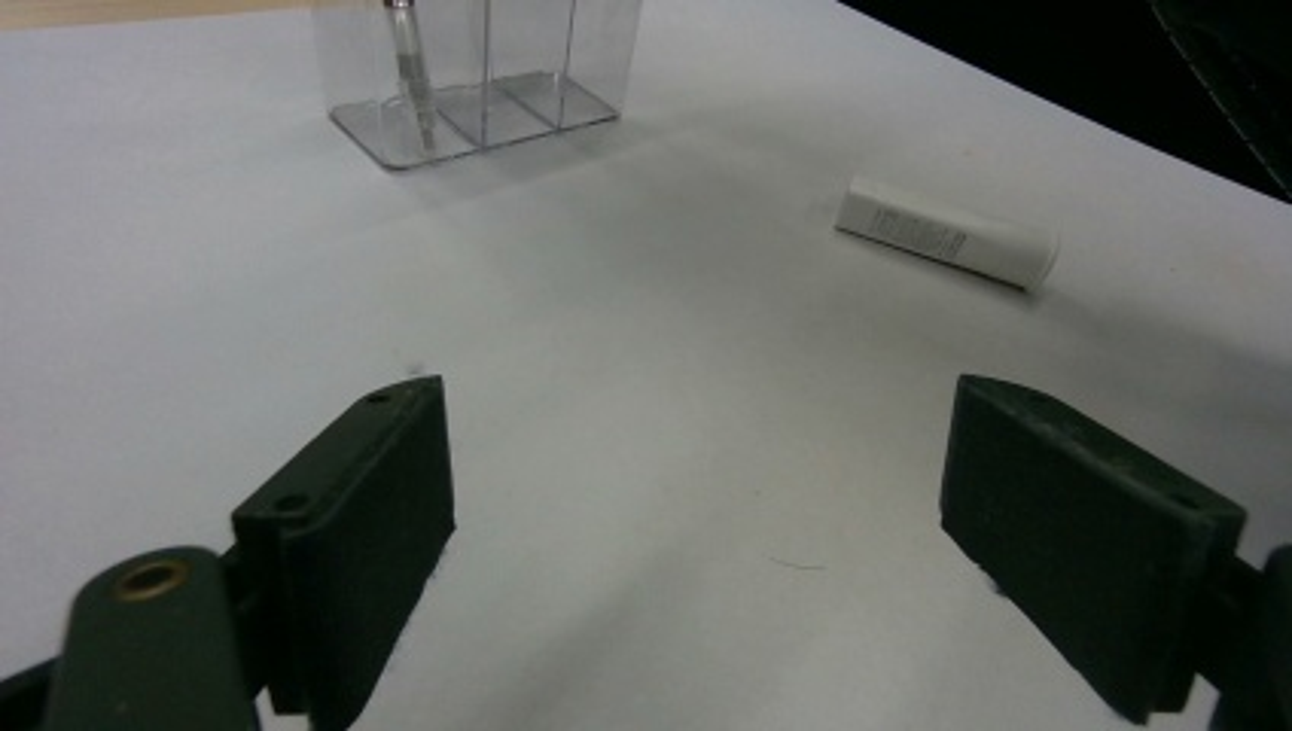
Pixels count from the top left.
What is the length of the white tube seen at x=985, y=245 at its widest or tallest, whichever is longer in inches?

3.5

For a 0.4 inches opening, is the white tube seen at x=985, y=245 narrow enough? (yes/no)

no

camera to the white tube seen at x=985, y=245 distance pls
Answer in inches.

10.9

